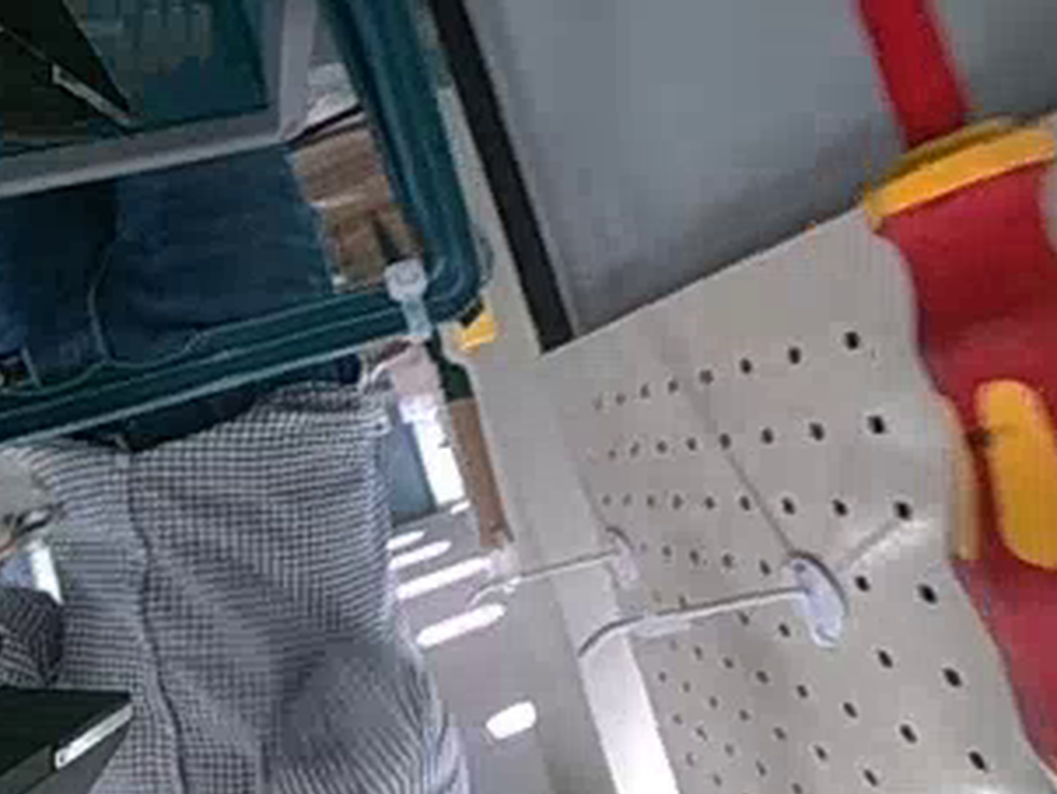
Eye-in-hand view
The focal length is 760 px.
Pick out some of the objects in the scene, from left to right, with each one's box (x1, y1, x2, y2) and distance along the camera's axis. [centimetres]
- metal pegboard hook: [469, 528, 640, 609]; 47.4 cm
- metal pegboard hook: [578, 521, 903, 658]; 29.6 cm

